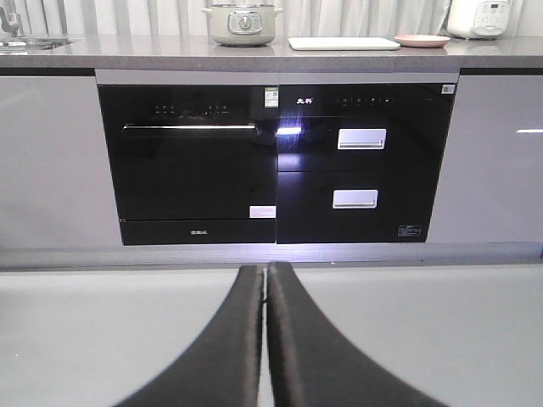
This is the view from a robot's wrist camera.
Prompt: How far is the spot at pixel x=504, y=64 from where the picture was taken? Tell me briefly.
Response: 1.35m.

Prompt: What is the range offset of the spot at pixel x=449, y=281 behind the spot at pixel x=97, y=349? Tell me briefly.
Response: About 0.32m further away.

Prompt: Tell me: the spot at pixel x=150, y=85 or the spot at pixel x=84, y=390, which is nearer the camera? Tell me briefly.
Response: Looks like the spot at pixel x=84, y=390.

Prompt: Hey, which is nearer the camera, the spot at pixel x=218, y=103 or the spot at pixel x=448, y=249? Tell me briefly.
Response: Should be the spot at pixel x=218, y=103.

Prompt: How far do you reckon the spot at pixel x=449, y=281 is from the spot at pixel x=84, y=390? Tell me briefly.
Response: Roughly 1.30m in a straight line.

